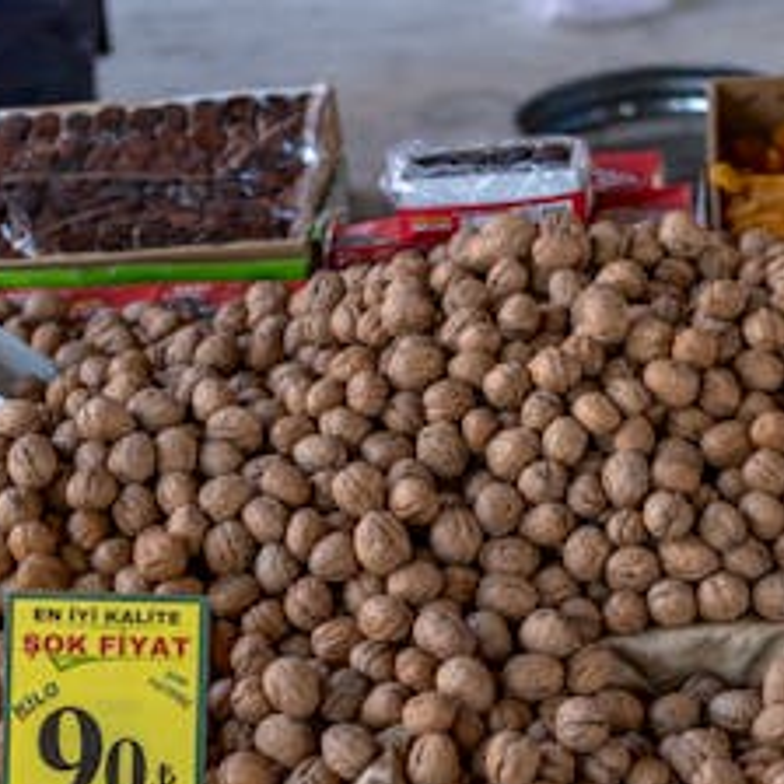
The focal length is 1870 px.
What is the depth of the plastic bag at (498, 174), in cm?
263.3
